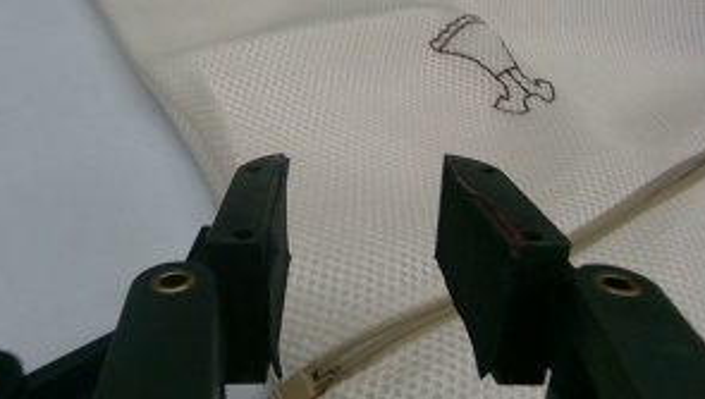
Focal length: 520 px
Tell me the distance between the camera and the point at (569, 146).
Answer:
About 10.8 inches.
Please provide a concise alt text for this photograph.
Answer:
A dark two-jawed gripper is positioned above a white mesh fabric item with a zipper and a small line drawing.
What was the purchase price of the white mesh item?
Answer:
The photo does not show its price.
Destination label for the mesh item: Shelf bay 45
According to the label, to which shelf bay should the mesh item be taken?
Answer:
Shelf bay 45.
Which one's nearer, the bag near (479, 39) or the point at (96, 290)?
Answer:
The point at (96, 290).
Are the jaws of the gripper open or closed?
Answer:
They are open.
